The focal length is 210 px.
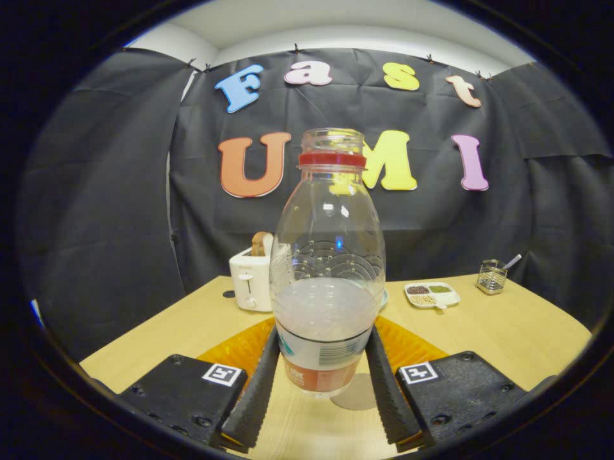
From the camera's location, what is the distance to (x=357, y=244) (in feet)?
0.289

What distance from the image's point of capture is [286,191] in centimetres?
78.9

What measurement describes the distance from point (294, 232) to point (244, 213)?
77.9 cm

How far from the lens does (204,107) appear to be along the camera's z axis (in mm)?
747

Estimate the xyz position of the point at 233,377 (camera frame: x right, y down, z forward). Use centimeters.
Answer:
(-3.2, 6.9, 6.2)

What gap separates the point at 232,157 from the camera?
0.791 metres

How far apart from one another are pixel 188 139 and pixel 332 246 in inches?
39.72

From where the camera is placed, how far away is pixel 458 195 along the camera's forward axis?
0.642 meters

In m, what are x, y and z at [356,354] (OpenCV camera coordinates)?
(0.027, 0.082, 0.098)

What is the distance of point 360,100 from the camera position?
0.670m

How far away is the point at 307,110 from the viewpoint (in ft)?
2.326

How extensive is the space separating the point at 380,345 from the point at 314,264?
6.5 cm

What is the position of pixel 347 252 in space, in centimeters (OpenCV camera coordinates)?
(1.7, 1.1, 8.7)

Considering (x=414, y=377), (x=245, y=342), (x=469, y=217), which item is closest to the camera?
(x=414, y=377)

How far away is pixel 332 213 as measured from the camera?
8.8cm

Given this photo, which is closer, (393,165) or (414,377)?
(414,377)

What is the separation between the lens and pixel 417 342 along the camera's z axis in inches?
3.47

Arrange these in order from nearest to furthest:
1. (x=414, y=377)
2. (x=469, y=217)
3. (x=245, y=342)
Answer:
(x=414, y=377), (x=245, y=342), (x=469, y=217)

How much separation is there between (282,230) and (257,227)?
0.751m

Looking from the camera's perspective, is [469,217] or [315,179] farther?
[469,217]

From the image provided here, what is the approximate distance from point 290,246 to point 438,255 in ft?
2.657

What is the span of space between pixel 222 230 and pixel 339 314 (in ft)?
2.753

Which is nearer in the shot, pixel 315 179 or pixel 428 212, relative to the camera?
pixel 315 179
